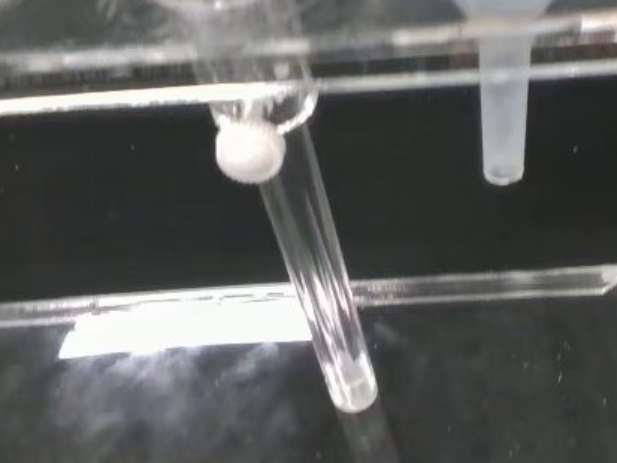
> In this picture, how far from the camera is point (336,320)? Tell me briefly.
The camera is separated from point (336,320) by 26.9 centimetres.
> In this picture, how far from the camera is point (559,429)? Tell me briefly.
The camera is separated from point (559,429) by 28.8 centimetres.
> In this picture, how far from the camera is point (72,336)? Tell me briefly.
The camera is separated from point (72,336) by 35.7 centimetres.
> In this picture, how far from the camera is point (188,41)? Tell me briefly.
The camera is separated from point (188,41) by 15.9 centimetres.
